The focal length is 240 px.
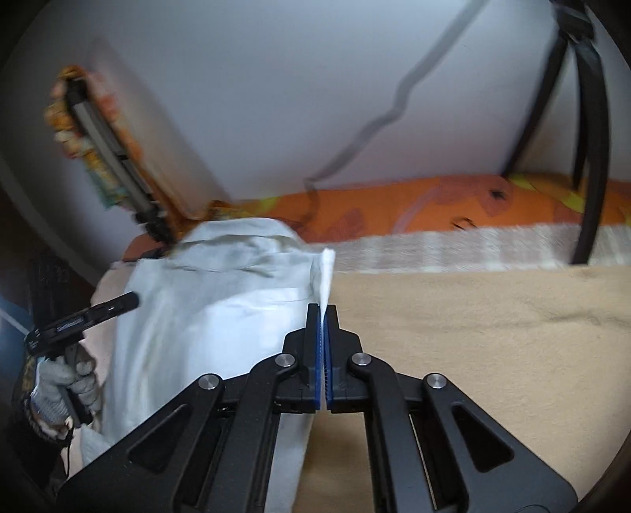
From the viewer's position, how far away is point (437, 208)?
0.174 meters

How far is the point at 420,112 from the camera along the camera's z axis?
0.530ft

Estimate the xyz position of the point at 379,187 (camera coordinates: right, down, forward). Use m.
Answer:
(0.057, -0.061, 0.216)

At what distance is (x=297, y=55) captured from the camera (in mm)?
146

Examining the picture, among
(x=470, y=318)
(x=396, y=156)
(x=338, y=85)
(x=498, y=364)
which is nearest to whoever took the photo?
(x=498, y=364)

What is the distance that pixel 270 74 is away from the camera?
0.539 ft

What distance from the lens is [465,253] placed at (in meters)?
0.133

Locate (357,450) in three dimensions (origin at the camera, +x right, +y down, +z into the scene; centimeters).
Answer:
(1.8, 9.1, 8.5)

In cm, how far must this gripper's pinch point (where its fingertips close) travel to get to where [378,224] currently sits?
9.2

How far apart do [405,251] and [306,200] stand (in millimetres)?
126

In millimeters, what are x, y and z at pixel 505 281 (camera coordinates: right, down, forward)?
(108, 16, 110)

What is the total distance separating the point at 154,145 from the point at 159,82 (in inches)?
3.57

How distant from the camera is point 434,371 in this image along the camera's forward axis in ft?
0.320

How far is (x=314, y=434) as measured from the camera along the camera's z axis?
0.097 meters

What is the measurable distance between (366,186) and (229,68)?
0.567ft

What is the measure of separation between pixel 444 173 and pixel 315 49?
0.157m

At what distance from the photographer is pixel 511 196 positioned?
153mm

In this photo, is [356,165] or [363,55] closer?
[363,55]

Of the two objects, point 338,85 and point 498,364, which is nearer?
point 498,364

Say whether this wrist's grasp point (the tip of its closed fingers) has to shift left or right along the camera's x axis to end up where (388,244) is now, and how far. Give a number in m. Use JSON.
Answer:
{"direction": "right", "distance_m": 0.047}

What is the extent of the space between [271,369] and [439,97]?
0.680ft

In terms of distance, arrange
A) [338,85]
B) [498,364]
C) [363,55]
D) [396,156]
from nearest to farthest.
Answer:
1. [498,364]
2. [363,55]
3. [338,85]
4. [396,156]

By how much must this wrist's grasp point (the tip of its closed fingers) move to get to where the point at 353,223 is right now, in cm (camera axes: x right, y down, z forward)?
(2.8, -6.1, 6.5)

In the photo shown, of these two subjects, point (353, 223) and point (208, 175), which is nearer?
point (353, 223)

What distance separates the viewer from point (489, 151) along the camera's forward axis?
0.537 feet

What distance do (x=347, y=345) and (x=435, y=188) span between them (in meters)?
0.165

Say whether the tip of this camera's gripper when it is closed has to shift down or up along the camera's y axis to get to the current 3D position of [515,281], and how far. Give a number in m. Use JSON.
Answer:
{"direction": "up", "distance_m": 0.021}
